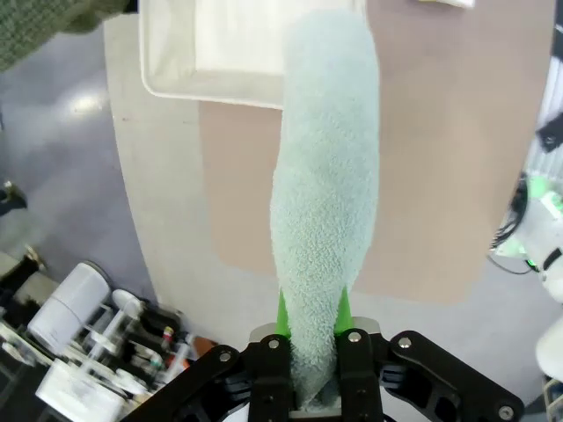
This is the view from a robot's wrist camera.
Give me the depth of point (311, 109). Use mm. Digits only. 153
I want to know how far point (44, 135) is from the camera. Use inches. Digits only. 73.1
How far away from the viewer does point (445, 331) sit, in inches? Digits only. 76.0
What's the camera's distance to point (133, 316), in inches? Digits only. 103.2
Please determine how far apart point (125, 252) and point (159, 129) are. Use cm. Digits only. 118.0
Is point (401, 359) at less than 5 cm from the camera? No.
